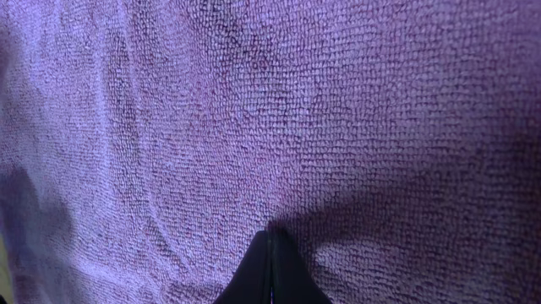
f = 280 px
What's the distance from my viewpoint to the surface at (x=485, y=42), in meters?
0.060 meters.
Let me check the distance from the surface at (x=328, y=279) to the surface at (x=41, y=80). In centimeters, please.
17.1 centimeters.
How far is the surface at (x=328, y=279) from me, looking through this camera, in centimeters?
8.7 centimeters.
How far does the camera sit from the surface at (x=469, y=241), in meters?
0.068 meters.
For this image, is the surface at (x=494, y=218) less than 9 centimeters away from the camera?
Yep.
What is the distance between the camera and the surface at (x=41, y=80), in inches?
5.7 inches.
